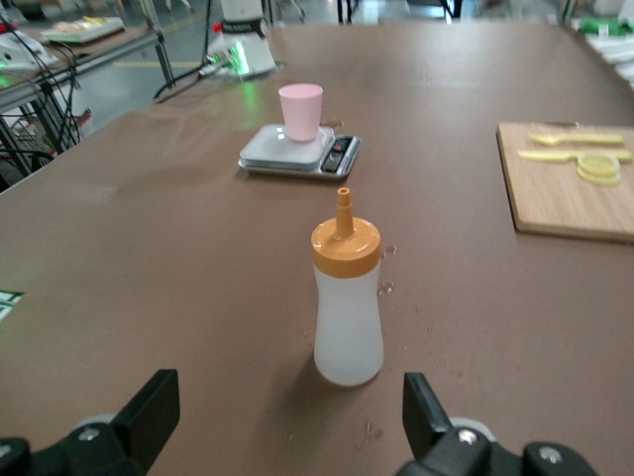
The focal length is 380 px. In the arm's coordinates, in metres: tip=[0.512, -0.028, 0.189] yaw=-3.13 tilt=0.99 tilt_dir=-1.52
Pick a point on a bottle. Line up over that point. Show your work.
Bottle: at (347, 242)
Spot straight below the gripper: below the picture
Error right in the picture ≈ 0.032 m
Error up in the picture ≈ 0.131 m
Picture right, in the arm's axes = (cos(yaw), sin(yaw)) = (cos(-3.13), sin(-3.13)) = (-1.000, -0.012)
Picture up, in the arm's axes = (-sin(yaw), cos(yaw)) = (0.012, -1.000)
Move = error right * picture right + error up * picture up = 0.032 * (-1.000, -0.012) + 0.131 * (0.012, -1.000) = (-0.030, -0.131) m
Goal = tip + move = (0.512, -0.028) + (-0.030, -0.131) = (0.482, -0.159) m
Distance to move = sqrt((-0.030)^2 + (-0.131)^2) = 0.134 m
Lined up before moving (within 0.02 m)? 0.134 >= 0.02, so no
